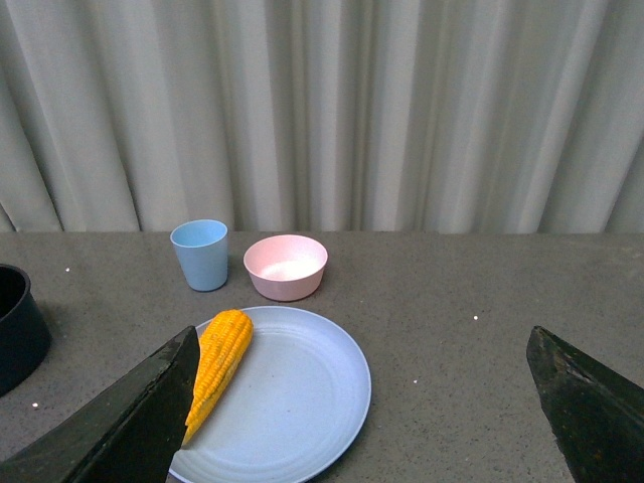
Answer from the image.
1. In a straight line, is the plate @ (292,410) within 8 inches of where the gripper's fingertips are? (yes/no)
no
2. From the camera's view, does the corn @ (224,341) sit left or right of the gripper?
left
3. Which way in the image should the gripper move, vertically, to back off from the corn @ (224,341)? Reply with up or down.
up
